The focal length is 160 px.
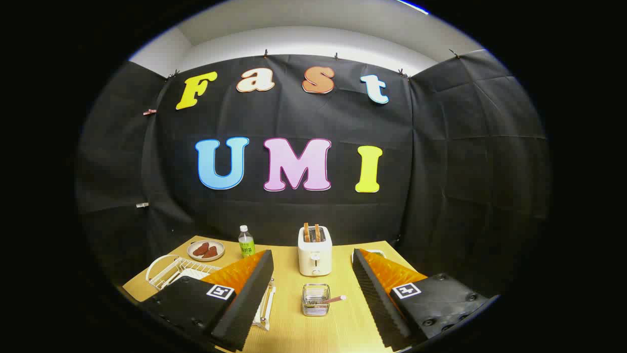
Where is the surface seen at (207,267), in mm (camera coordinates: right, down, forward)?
(-435, 414, 464)

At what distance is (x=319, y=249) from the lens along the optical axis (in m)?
0.486

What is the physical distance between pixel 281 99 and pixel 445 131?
97.3 cm

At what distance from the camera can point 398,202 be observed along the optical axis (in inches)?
36.64

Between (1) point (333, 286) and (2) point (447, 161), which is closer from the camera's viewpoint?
(1) point (333, 286)

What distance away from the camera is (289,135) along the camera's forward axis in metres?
0.809

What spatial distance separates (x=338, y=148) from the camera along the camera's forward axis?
85.2 cm

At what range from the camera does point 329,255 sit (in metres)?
0.490

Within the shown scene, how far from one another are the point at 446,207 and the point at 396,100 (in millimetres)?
850

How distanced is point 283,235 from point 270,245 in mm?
98

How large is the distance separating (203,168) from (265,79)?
0.675m

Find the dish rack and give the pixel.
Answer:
[183,273]

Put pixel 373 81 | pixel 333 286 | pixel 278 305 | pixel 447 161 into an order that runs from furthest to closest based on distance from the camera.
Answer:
pixel 373 81, pixel 447 161, pixel 333 286, pixel 278 305

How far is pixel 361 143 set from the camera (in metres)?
0.873

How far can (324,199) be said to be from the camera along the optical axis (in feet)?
2.766

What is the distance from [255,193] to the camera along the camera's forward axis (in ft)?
2.586

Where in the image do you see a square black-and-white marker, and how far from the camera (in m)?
[221,291], 0.056 m

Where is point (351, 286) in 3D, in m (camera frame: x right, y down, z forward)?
(0.130, 0.428, 0.430)

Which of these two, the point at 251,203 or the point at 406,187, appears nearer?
the point at 251,203

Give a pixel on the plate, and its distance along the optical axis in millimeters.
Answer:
(206, 250), 576 millimeters
